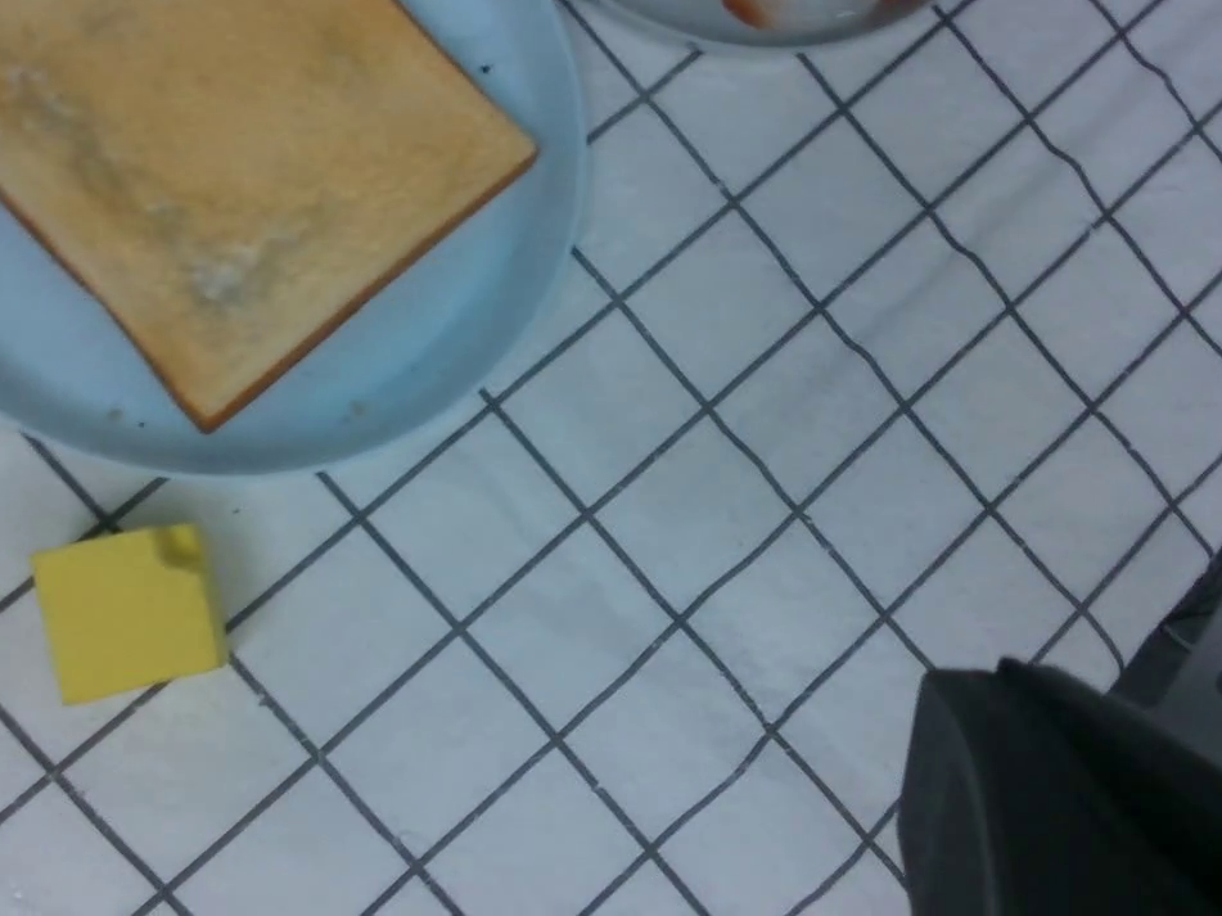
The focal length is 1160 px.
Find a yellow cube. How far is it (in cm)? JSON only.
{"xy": [126, 614], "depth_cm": 26.3}
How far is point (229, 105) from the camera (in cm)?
29.6
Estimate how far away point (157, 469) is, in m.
0.281
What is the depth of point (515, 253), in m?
0.321
